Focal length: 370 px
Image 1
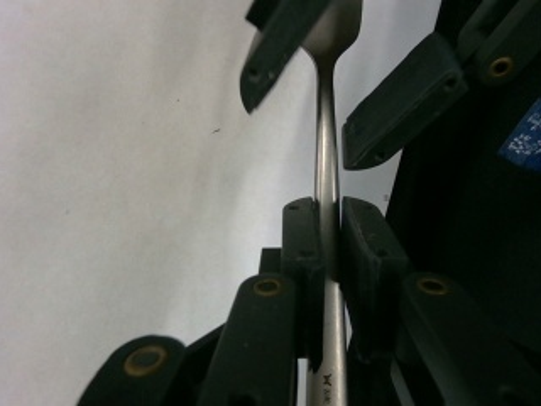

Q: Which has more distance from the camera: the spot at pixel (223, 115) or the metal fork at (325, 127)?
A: The spot at pixel (223, 115)
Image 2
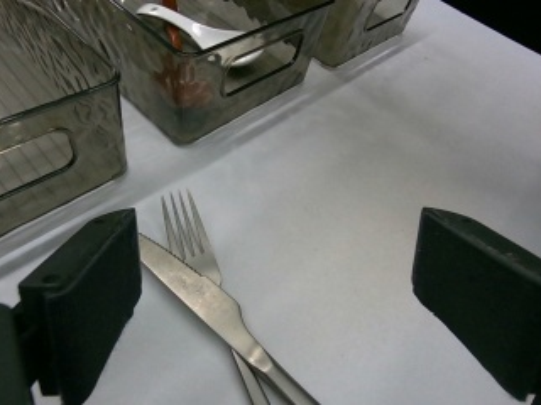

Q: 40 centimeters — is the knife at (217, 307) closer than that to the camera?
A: Yes
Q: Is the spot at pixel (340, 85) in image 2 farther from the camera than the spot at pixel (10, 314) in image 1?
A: Yes
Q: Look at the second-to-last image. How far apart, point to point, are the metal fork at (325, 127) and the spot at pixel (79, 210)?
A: 12.7 centimeters
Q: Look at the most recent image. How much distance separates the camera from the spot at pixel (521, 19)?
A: 56.5 centimeters
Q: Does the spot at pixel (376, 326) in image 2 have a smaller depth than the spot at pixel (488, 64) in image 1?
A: No
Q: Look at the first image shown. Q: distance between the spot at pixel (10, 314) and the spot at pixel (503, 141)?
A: 26.6 centimeters
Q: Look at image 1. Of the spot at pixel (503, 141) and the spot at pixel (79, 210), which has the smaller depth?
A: The spot at pixel (79, 210)
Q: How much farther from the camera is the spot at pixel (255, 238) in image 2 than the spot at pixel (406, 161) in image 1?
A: 4.7 centimeters
